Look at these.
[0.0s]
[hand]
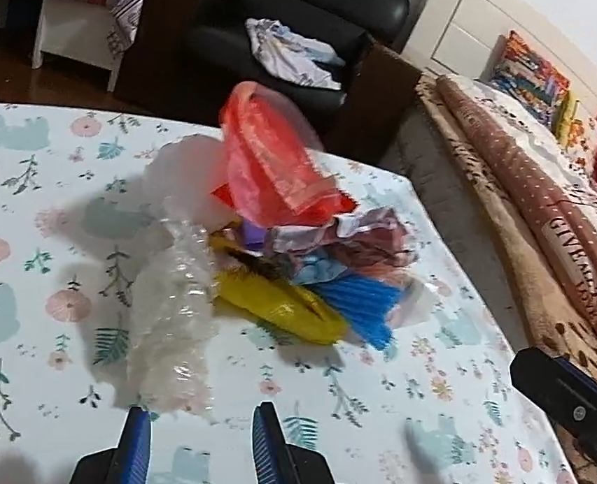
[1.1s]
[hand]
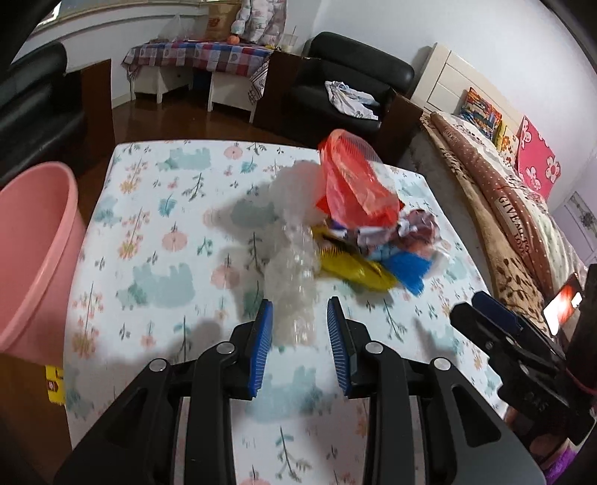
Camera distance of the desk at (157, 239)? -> In this image, the depth of the desk at (157, 239) is roughly 17.2cm.
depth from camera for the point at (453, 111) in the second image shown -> The photo places the point at (453, 111) in the second image shown at a depth of 125.2cm.
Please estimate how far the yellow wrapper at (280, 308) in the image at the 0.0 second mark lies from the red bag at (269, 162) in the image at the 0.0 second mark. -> The distance separating the yellow wrapper at (280, 308) in the image at the 0.0 second mark and the red bag at (269, 162) in the image at the 0.0 second mark is roughly 7.9cm.
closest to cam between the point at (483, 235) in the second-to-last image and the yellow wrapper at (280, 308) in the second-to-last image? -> Between the point at (483, 235) in the second-to-last image and the yellow wrapper at (280, 308) in the second-to-last image, the one closer to the camera is the yellow wrapper at (280, 308) in the second-to-last image.
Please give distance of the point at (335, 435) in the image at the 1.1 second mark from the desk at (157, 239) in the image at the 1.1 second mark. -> Going straight from the point at (335, 435) in the image at the 1.1 second mark to the desk at (157, 239) in the image at the 1.1 second mark covers 21.0cm.
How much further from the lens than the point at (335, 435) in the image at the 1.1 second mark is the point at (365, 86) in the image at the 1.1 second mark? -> The point at (365, 86) in the image at the 1.1 second mark sits deeper in the scene than the point at (335, 435) in the image at the 1.1 second mark, by 114.3cm.
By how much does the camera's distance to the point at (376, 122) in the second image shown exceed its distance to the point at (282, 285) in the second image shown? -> Seen from the camera, the point at (376, 122) in the second image shown lies further off than the point at (282, 285) in the second image shown by about 91.5cm.
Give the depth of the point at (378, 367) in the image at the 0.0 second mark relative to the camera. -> The range from the camera to the point at (378, 367) in the image at the 0.0 second mark is 25.9cm.
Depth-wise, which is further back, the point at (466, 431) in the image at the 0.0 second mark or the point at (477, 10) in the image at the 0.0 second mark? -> From the camera's viewpoint, the farther of the point at (466, 431) in the image at the 0.0 second mark and the point at (477, 10) in the image at the 0.0 second mark is the point at (477, 10) in the image at the 0.0 second mark.
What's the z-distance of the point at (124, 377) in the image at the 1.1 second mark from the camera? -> Measured from the camera, the point at (124, 377) in the image at the 1.1 second mark is 10.1cm away.
